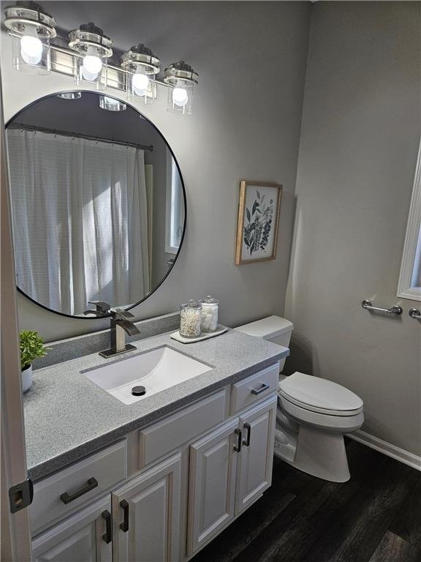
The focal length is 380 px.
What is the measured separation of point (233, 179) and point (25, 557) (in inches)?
73.7

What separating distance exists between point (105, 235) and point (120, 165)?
307 mm

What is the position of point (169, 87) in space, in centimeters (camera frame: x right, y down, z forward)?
(-19, -88, 172)

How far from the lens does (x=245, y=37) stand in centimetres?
202

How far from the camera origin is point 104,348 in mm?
1655

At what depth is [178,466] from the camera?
1.38 metres

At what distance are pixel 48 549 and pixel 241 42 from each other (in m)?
2.30

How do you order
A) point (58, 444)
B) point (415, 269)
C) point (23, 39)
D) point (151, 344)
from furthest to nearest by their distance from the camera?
point (415, 269) → point (151, 344) → point (23, 39) → point (58, 444)

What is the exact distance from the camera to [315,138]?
2518 mm

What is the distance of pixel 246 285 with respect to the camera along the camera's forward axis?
7.93ft

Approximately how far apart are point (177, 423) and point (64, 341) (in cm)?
57

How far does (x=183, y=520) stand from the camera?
148 cm

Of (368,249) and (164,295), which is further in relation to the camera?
(368,249)

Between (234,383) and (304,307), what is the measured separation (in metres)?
1.32

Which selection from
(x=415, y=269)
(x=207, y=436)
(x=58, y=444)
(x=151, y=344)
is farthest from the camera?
(x=415, y=269)

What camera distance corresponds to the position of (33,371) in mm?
1420

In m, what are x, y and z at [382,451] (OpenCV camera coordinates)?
(1.10, 1.08, 2.41)

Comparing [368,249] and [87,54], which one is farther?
[368,249]

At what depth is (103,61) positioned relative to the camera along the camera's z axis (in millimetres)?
1454

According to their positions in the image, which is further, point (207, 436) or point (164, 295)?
point (164, 295)

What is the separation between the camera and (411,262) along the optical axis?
2.20 meters

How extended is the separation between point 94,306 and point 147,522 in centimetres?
83

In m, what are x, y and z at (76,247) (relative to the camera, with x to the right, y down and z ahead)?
(-0.54, -0.13, 1.52)
